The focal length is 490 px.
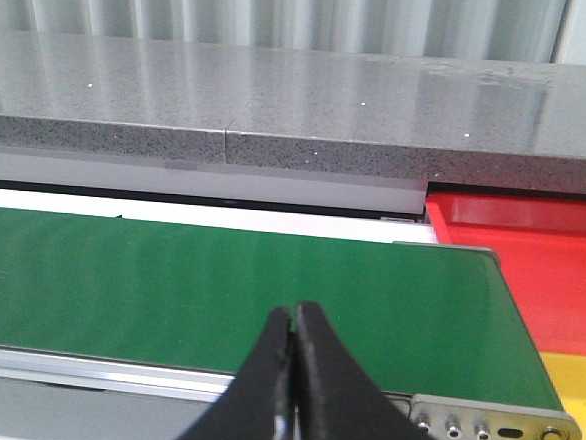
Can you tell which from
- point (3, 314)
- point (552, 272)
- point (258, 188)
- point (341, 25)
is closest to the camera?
point (3, 314)

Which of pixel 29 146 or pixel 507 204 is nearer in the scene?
pixel 507 204

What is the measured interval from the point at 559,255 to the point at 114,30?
0.92 meters

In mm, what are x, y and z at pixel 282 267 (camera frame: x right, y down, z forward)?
(-7, 33, 336)

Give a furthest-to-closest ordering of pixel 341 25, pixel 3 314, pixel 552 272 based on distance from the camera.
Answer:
pixel 341 25 → pixel 552 272 → pixel 3 314

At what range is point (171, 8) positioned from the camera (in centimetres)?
98.1

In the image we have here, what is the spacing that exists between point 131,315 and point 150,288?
0.090 ft

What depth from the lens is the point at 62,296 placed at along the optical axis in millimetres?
301

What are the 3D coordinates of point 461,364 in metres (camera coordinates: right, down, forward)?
(0.089, 0.076, 0.260)

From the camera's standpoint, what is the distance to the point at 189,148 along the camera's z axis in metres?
0.53

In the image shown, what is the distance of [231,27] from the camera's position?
98.2 centimetres

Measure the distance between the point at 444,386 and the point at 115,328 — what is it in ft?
0.58

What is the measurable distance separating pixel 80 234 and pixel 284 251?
0.15 m

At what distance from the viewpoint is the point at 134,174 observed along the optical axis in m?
0.57

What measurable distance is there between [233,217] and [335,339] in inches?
17.92

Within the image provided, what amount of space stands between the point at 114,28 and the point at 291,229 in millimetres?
722

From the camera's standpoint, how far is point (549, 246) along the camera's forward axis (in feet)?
1.64

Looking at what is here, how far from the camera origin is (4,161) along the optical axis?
23.12 inches

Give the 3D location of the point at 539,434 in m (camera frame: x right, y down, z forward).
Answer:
(0.116, 0.101, 0.233)

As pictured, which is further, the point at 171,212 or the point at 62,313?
the point at 171,212

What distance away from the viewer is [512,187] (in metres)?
0.50

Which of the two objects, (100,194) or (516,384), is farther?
(100,194)

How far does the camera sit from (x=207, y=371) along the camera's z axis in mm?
251
